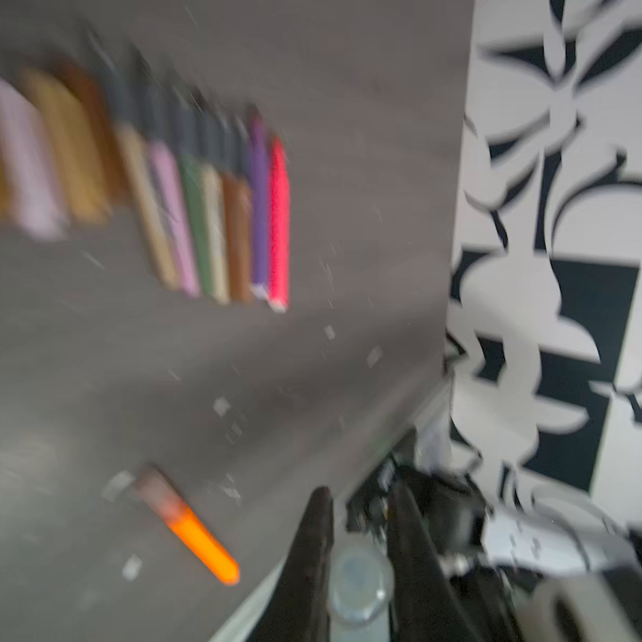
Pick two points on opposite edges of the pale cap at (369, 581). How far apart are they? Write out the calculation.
Real size ≈ 1.1 cm
Edges: (329, 578), (393, 584)
Size in pixels = √((393 - 329)² + (584 - 578)²) = 64 px
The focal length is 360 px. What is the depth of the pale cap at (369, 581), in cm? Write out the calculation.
Distance = focal length · real size / size in pixels = 360 · 1.1 / 64 = 6.2 cm
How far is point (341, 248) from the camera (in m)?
0.377
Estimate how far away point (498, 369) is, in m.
0.743
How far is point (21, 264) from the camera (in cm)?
16.6
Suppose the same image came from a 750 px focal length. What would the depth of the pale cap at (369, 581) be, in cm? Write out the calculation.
Distance = focal length · real size / size in pixels = 750 · 1.1 / 64 = 12.9 cm
